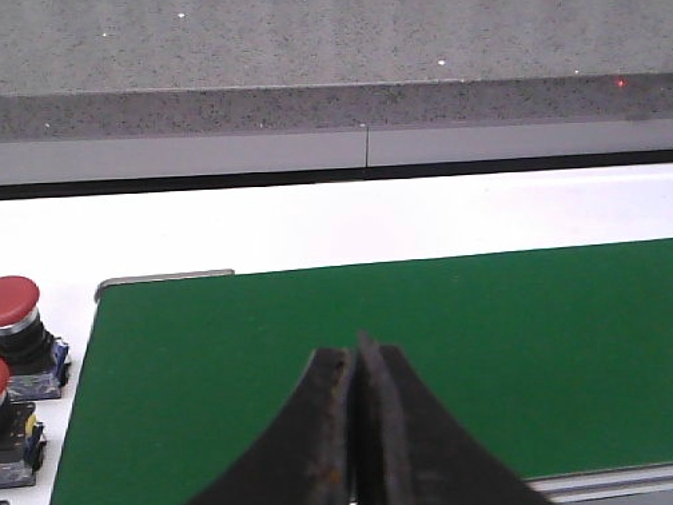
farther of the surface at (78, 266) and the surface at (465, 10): surface at (465, 10)
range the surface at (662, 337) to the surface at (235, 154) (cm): 36
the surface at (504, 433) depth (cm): 31
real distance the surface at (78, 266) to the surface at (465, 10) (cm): 42
